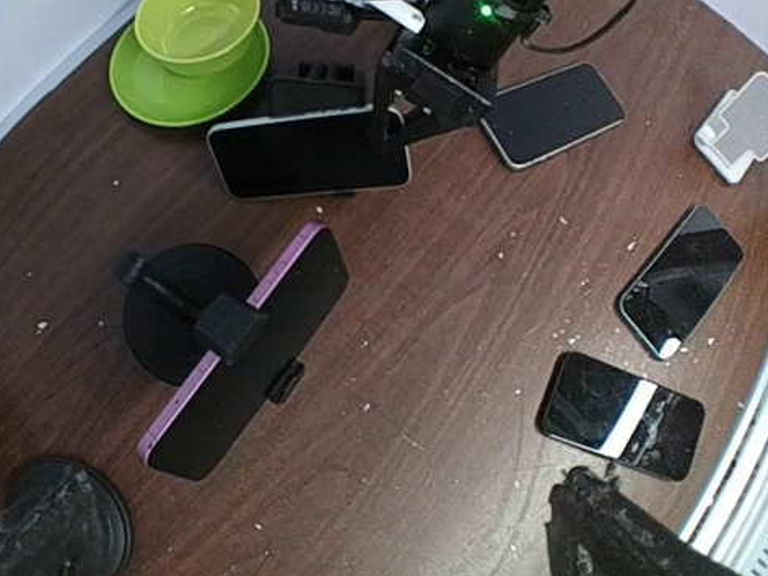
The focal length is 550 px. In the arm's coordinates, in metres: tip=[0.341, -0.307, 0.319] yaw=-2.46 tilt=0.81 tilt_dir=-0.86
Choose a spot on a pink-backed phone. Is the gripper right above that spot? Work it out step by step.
Pink-backed phone: pixel (309, 231)
Where the gripper would land: (337, 454)
Error right in the picture ~ -0.012 m
Error up in the picture ~ 0.109 m
Picture right, in the arm's axes = (cos(yaw), sin(yaw)) = (cos(-2.46), sin(-2.46)) = (-0.777, -0.630)
Picture up, in the arm's axes = (-sin(yaw), cos(yaw)) = (0.630, -0.777)
Move = error right * picture right + error up * picture up = -0.012 * (-0.777, -0.630) + 0.109 * (0.630, -0.777) = (0.078, -0.077) m
Target = tip + move = (0.341, -0.307) + (0.078, -0.077) = (0.419, -0.384) m
Length of the move = sqrt(0.078**2 + (-0.077)**2) = 0.110 m
Lined up (within 0.02 m)? 0.110 >= 0.02, so no
